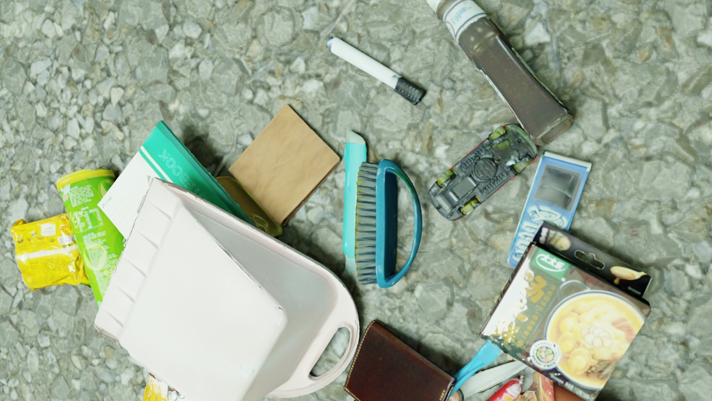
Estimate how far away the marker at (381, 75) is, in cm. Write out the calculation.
Edge pixels: (328, 39), (422, 99)
Actual span across the line of sight ≈ 12.6 cm
Apparent span = √((422 - 328)² + (99 - 39)²) = 112 px
Focal length ≈ 510 px
Distance from the camera = focal length × actual span / apparent span = 510 × 12.6 / 112 = 57.4 cm
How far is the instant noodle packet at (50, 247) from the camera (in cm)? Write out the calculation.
Edge pixels: (62, 213), (76, 285)
Actual span across the line of sight ≈ 10.5 cm
Apparent span = √((76 - 62)² + (285 - 213)²) = 73 px
Distance from the camera = focal length × actual span / apparent span = 510 × 10.5 / 73 = 73.4 cm
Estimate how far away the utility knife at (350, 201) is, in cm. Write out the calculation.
Edge pixels: (354, 132), (354, 276)
Actual span across the line of sight ≈ 17.0 cm
Apparent span = 276 - 132 = 144 px
Distance from the camera = focal length × actual span / apparent span = 510 × 17.0 / 144 = 60.2 cm
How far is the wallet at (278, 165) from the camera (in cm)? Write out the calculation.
Edge pixels: (314, 131), (254, 200)
Actual span across the line of sight ≈ 11.2 cm
Apparent span = √((314 - 254)² + (200 - 131)²) = 91 px
Distance from the camera = focal length × actual span / apparent span = 510 × 11.2 / 91 = 62.8 cm
